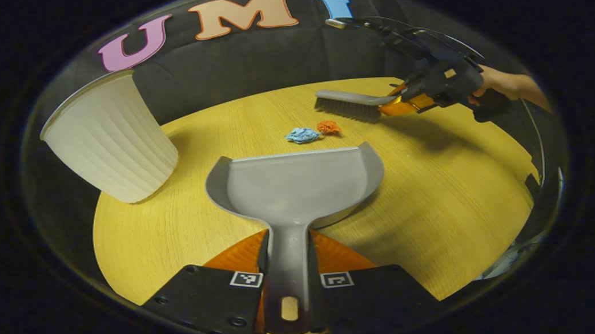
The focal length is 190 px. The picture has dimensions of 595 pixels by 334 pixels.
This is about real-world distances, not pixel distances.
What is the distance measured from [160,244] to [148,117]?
191 millimetres

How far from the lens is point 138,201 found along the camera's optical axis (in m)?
0.212

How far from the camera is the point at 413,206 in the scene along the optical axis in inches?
6.38

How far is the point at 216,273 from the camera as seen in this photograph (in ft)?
0.222

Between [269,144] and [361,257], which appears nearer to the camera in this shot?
[361,257]

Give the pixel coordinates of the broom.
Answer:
(350,104)

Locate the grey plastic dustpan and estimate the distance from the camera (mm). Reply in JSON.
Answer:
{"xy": [296, 180], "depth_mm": 199}

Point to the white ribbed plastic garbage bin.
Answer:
(107, 138)

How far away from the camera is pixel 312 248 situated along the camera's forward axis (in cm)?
10.5

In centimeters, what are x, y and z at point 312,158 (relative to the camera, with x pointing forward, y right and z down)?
(22.4, 1.9, -1.2)

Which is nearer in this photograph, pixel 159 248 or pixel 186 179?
pixel 159 248

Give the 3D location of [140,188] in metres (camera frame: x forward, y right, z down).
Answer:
(0.189, -0.225, 0.035)

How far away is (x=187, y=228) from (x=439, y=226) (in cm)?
28.2

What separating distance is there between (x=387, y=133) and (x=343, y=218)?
18.0 cm

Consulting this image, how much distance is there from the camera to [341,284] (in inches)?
2.49

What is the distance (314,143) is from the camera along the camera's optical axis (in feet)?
0.844

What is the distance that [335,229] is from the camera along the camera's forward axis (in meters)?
0.157

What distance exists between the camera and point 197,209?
0.640 ft

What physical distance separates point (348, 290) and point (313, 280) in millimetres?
21

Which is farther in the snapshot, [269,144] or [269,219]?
[269,144]

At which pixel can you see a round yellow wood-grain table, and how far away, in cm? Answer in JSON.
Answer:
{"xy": [441, 189], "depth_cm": 17.1}
